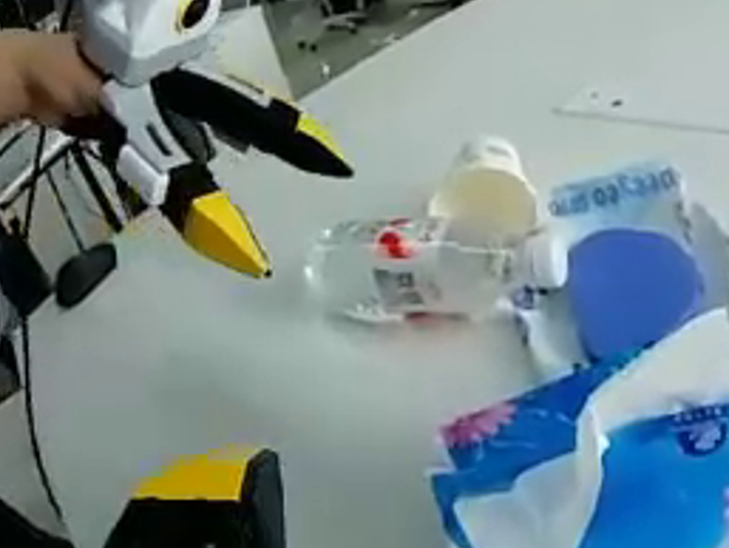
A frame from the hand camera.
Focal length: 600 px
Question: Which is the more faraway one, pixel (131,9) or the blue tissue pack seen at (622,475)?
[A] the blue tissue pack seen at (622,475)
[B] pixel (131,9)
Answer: [B]

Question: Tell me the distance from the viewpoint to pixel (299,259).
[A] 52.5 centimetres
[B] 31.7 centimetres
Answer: [A]

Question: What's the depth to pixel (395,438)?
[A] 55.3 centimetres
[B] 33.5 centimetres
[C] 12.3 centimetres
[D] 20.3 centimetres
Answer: [B]

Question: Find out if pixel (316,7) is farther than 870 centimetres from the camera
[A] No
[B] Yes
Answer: [A]

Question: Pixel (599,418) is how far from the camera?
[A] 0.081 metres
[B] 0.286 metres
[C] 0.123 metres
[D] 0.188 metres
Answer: [D]

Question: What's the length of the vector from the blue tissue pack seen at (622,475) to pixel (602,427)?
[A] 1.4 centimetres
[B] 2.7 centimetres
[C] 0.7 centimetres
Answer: [B]

